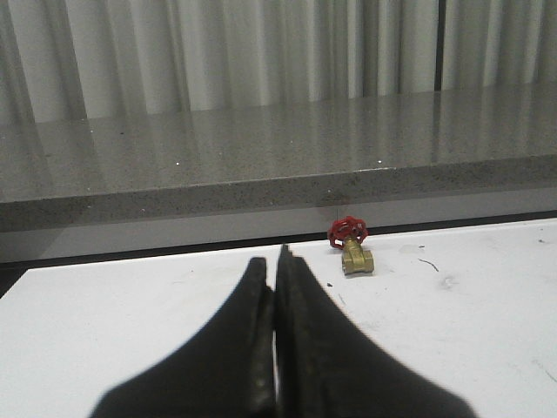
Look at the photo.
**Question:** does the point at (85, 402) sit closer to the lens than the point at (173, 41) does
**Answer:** Yes

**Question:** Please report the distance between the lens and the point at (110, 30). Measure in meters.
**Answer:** 1.094

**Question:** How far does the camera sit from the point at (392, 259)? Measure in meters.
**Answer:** 0.523

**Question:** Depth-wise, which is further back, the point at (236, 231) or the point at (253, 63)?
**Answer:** point at (253, 63)

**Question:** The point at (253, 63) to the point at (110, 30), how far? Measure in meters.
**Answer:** 0.369

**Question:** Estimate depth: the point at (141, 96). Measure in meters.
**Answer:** 1.145

